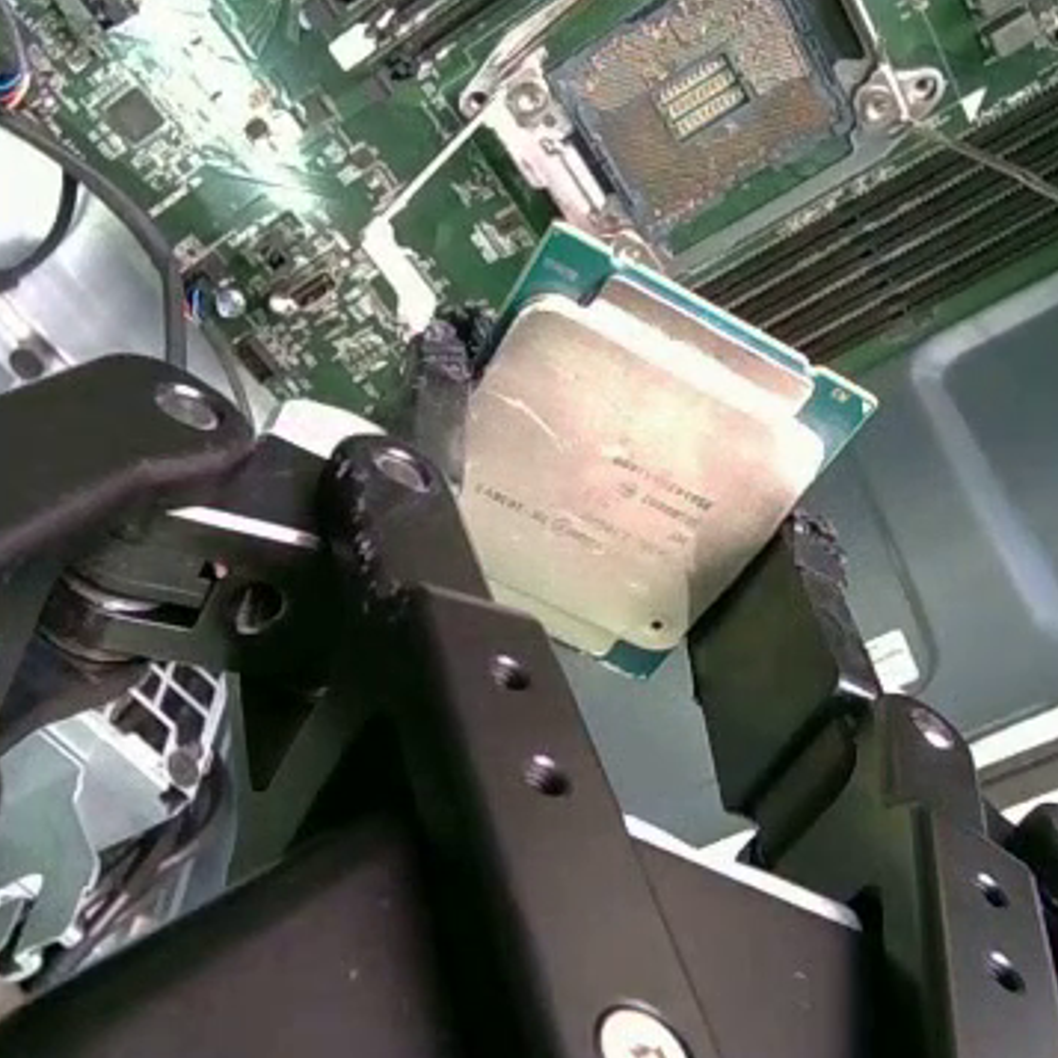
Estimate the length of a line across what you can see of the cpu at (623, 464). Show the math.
Actual span ≈ 4.3 cm
Edges: (472, 378), (763, 544)
Span in pixels = √((763 - 472)² + (544 - 378)²) = 335 px
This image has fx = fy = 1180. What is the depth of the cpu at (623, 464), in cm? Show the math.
Depth = focal length · actual span / span in pixels = 1180 · 4.3 / 335 = 15.1 cm
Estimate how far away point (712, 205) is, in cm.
30.2
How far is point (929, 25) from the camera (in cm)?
27.7
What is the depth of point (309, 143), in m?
0.296
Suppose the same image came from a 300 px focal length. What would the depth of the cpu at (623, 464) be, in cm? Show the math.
Depth = focal length · actual span / span in pixels = 300 · 4.3 / 335 = 3.9 cm
